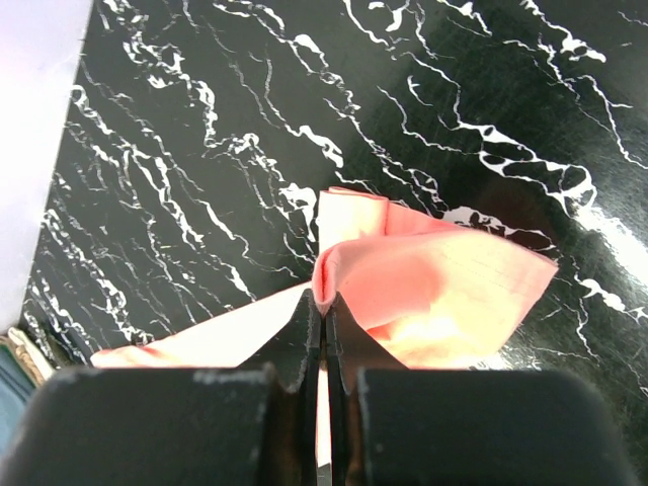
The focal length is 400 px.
Camera distance of pixel column 69, row 454? Roughly is fine.
=> 30 millimeters
For pixel column 149, row 260 and pixel column 191, row 103, whose distance to the camera is larger?
=> Pixel column 149, row 260
What's the z-distance of pixel column 590, row 203 from the camera? Roughly is fine.
=> 252 millimeters
Guess how far pixel column 533, row 223 is from the lens. Roughly is fine.
=> 271 millimeters
What's the depth to pixel column 332, row 19? Roughly is fine.
=> 313 millimeters
Let me know the depth of pixel column 34, row 104. Roughly is fine.
=> 489 millimeters
